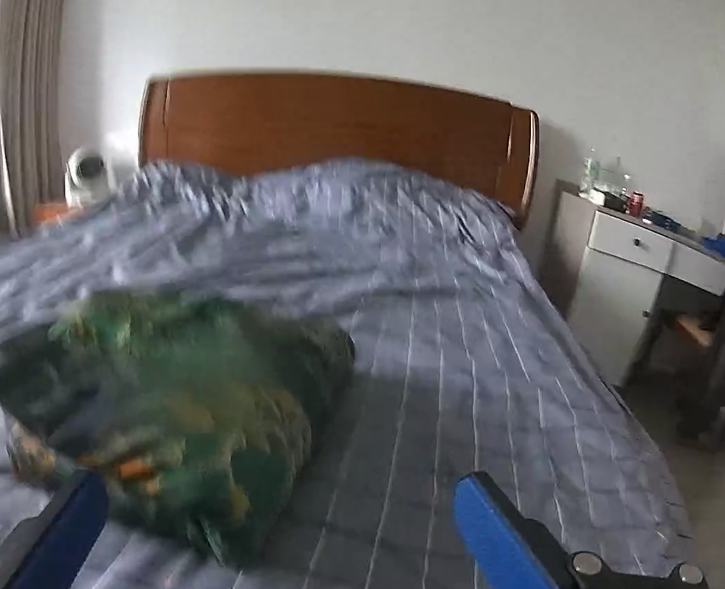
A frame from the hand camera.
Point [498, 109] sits 177 cm from the camera.
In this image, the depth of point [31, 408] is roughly 25 cm.
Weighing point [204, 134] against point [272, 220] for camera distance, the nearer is point [272, 220].
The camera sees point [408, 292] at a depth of 95 cm.
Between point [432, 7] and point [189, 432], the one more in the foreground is point [189, 432].
